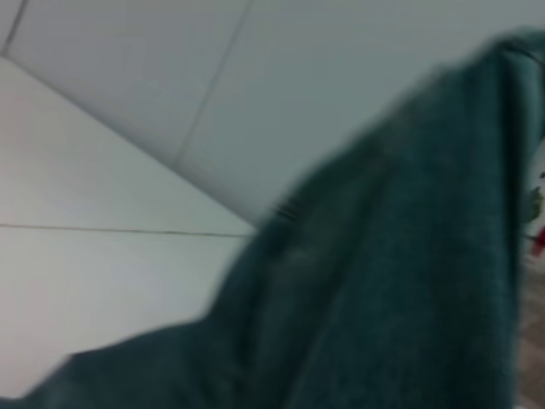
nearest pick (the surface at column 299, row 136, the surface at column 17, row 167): surface at column 17, row 167
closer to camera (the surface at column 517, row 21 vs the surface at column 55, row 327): surface at column 55, row 327
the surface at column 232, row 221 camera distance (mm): 736
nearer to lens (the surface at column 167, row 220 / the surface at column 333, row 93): surface at column 167, row 220
